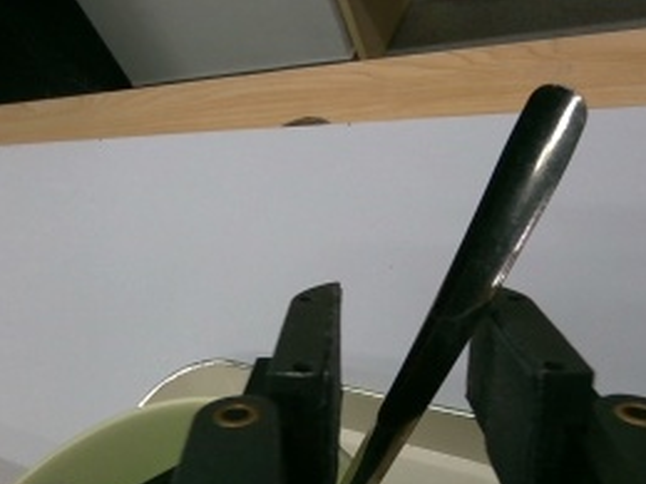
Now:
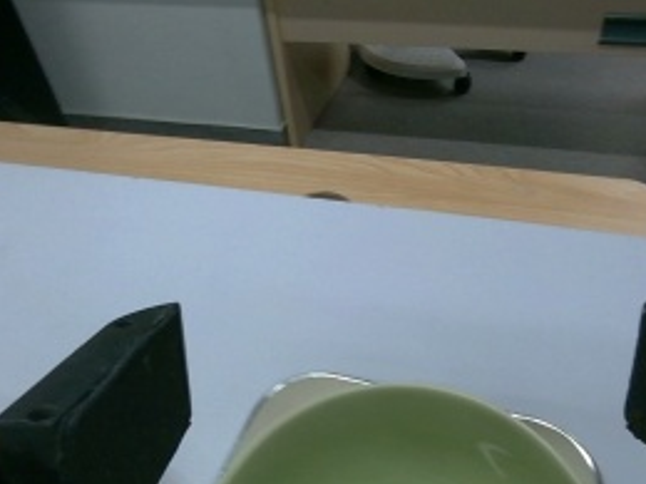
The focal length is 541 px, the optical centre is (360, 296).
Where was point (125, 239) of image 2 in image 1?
[80, 211]
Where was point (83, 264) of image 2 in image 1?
[37, 245]
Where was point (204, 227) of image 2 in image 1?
[157, 184]
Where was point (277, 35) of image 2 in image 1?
out of view
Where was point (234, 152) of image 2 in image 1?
[216, 89]
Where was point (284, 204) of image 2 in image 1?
[243, 142]
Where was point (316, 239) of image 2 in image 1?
[270, 179]
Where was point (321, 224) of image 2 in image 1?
[279, 159]
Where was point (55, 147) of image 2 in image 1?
[53, 120]
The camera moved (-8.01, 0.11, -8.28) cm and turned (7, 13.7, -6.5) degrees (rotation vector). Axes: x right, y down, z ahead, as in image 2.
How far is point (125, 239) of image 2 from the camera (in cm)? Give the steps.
Same point in image 1: (80, 211)
Lens distortion: small
With the camera's turn undone = (80, 211) rotated by (-7, -13.7, 6.5) degrees = (-94, 225)
Shift in x = -94 - 125 = -219 px
Pixels from centre = -94 - 360 = -454 px
Depth = (focal length * move right - pixels from centre * move ahead) / shift = (541 * (-8.01) - (-454) * (-8.28)) / (-219) = (-4333.41 - 3759.12) / (-219) = -8092.53 / (-219) = 37.0 cm
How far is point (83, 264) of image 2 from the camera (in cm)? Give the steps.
Same point in image 1: (37, 245)
Lens distortion: small
With the camera's turn undone = (37, 245) rotated by (-7, -13.7, 6.5) degrees = (-161, 256)
Shift in x = -161 - 83 = -244 px
Pixels from centre = -161 - 360 = -521 px
Depth = (focal length * move right - pixels from centre * move ahead) / shift = (541 * (-8.01) - (-521) * (-8.28)) / (-244) = (-4333.41 - 4313.88) / (-244) = -8647.29 / (-244) = 35.4 cm
